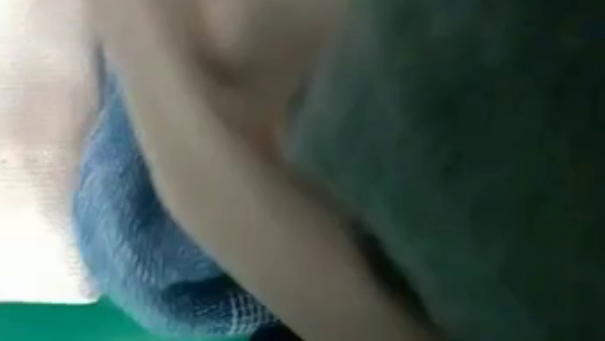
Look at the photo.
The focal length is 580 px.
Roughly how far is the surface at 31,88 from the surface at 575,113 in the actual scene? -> approx. 7.7 cm
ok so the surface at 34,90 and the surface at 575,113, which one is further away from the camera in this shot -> the surface at 34,90
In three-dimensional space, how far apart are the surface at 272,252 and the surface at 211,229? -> approx. 1.0 cm
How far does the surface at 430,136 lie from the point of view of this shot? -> approx. 7.3 cm
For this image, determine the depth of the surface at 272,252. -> approx. 8.6 cm
